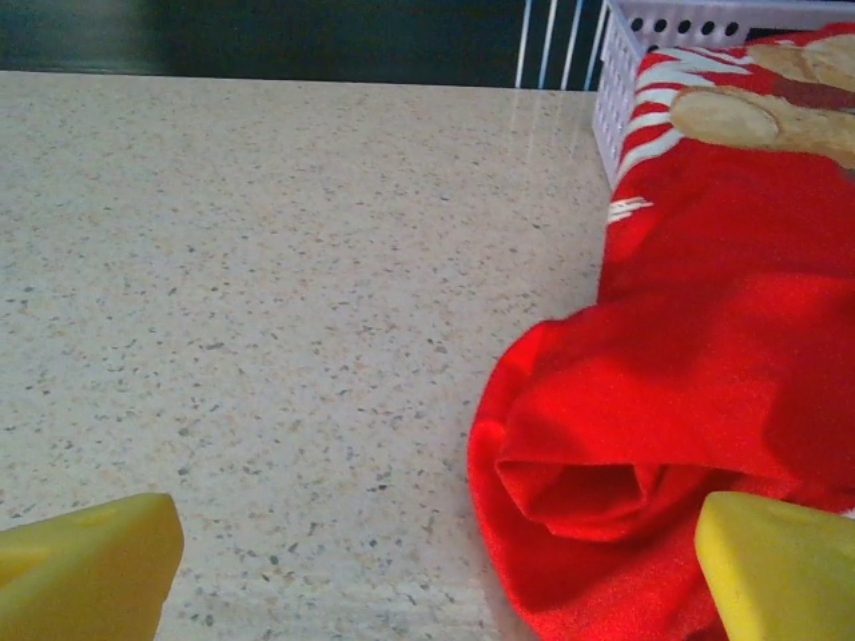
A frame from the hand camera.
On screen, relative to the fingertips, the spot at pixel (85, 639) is lower.
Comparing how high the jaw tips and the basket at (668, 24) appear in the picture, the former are lower.
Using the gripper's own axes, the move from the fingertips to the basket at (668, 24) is 147 mm right, 98 mm up and 306 mm forward.
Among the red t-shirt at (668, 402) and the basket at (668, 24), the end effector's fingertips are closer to the red t-shirt.
